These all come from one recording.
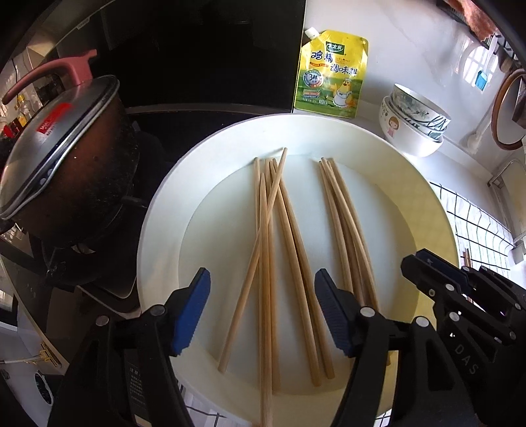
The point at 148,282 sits 4.6 in from the camera.
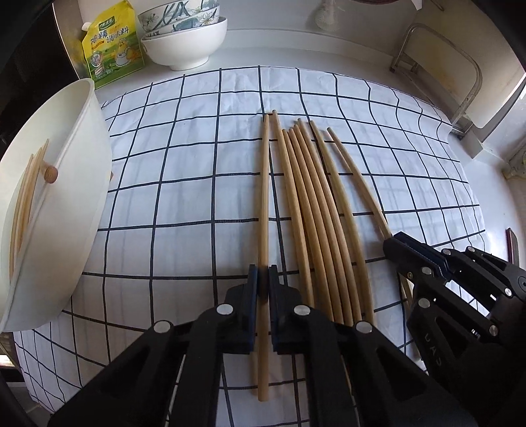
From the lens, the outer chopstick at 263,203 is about 5.7 in away.
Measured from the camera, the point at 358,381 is 1.9 in away.
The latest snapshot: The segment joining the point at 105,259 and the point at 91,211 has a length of 1.6 in.
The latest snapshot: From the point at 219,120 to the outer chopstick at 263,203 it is 4.1 in.
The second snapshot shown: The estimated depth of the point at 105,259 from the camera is 4.9 in.
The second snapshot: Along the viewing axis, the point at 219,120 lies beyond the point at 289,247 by 1.7 in.
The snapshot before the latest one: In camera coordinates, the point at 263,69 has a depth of 10.0 in.
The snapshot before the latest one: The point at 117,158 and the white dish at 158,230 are 3.2 in apart.
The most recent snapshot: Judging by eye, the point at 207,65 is 9.5 in from the camera.
